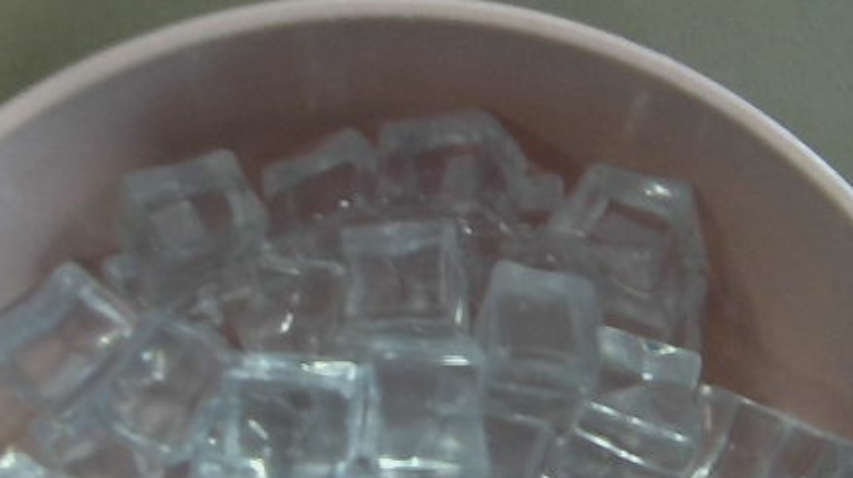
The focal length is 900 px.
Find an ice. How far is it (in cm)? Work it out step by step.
Location: (49, 344)
Edge pixels: (4, 383), (108, 289)
Span in pixels = √((108 - 4)² + (383 - 289)²) = 140 px
True span ≈ 2.7 cm
Depth = focal length × true span / span in pixels = 900 × 2.7 / 140 = 17.4 cm
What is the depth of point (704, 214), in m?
0.17
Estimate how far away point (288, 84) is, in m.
0.16
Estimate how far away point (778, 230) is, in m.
0.15
